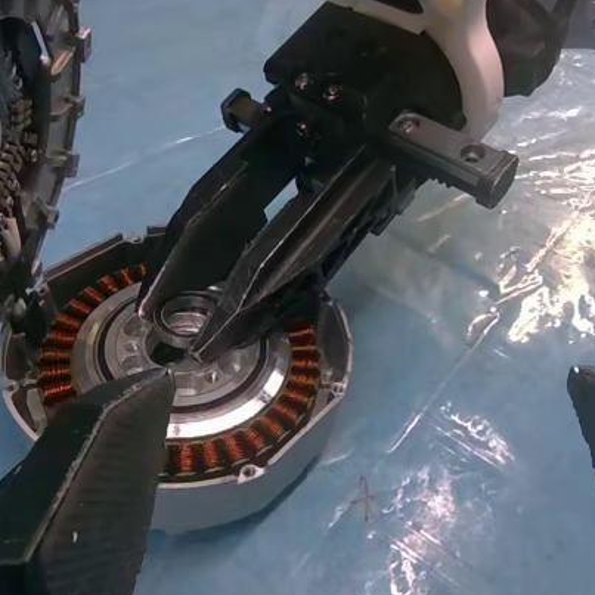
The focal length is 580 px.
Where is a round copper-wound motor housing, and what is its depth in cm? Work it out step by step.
Pixel: (253, 412)
Opposite edges: (2, 336), (325, 440)
Span in the image = √((325 - 2)² + (440 - 336)²) = 339 px
Actual span ≈ 8.9 cm
Distance = focal length · actual span / span in the image = 580 · 8.9 / 339 = 15.2 cm
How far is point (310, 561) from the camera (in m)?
0.158
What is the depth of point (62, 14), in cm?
12.8
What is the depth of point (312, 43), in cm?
15.9
